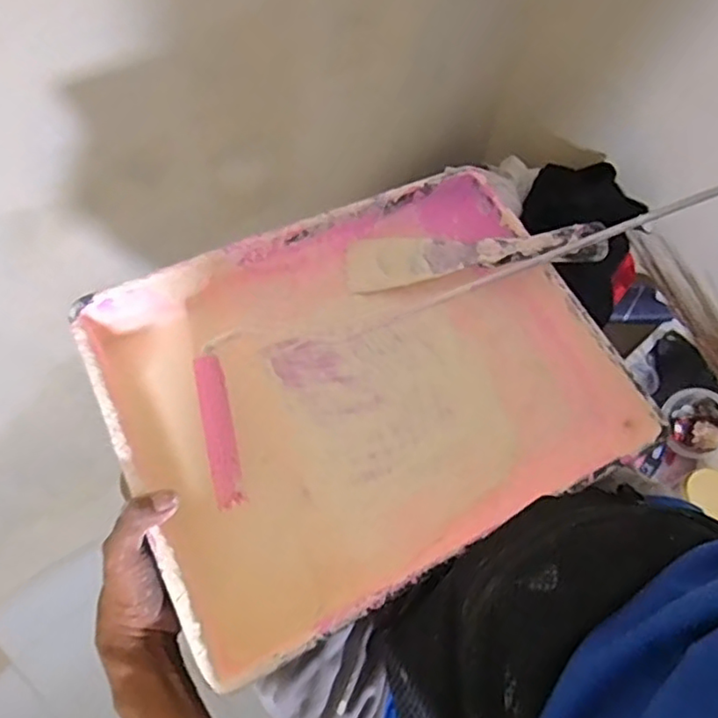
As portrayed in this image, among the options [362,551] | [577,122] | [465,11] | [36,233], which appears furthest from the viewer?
[577,122]

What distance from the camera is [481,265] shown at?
0.506m

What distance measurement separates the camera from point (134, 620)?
0.394 metres

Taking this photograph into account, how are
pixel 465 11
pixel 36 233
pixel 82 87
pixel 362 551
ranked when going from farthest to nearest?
pixel 465 11, pixel 36 233, pixel 82 87, pixel 362 551

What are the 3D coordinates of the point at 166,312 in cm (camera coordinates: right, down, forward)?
(-15.1, -3.7, 49.1)

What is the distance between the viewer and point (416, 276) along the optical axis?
51.4cm

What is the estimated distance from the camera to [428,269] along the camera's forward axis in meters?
0.512

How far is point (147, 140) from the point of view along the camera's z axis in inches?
33.27

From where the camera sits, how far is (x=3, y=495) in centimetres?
141.6

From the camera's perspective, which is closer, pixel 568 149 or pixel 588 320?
pixel 588 320

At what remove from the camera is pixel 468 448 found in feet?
1.540

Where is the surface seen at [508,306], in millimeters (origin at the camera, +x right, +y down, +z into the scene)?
(125, -44, 524)

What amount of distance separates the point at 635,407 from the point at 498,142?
0.921m

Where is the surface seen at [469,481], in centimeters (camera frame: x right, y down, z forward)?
(8.0, 8.9, 45.8)

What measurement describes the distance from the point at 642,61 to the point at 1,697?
104.03 inches

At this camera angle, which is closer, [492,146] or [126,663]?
[126,663]

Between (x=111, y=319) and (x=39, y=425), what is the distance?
911 mm

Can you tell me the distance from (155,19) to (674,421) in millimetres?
1006

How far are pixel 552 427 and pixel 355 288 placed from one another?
0.193 m

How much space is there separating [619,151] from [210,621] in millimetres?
1180

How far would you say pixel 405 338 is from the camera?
0.509 m

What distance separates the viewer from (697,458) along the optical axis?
112.2 centimetres

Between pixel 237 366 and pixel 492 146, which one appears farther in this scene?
pixel 492 146
